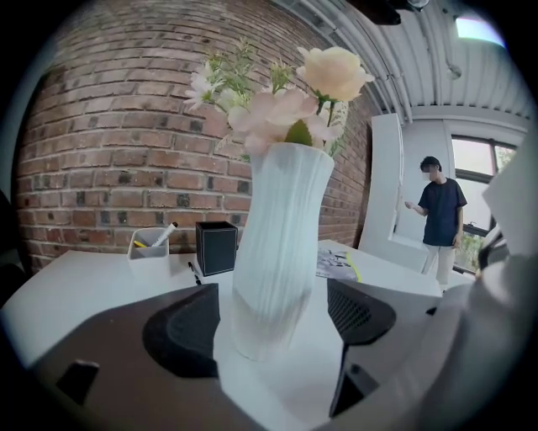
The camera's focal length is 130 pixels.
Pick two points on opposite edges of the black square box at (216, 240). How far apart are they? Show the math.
True size ≈ 13.7 cm
Opposite edges: (216, 221), (216, 274)
Size in the image = 274 - 221 = 53 px
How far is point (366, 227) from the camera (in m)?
0.98
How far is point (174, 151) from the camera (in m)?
0.29
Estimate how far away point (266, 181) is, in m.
0.09
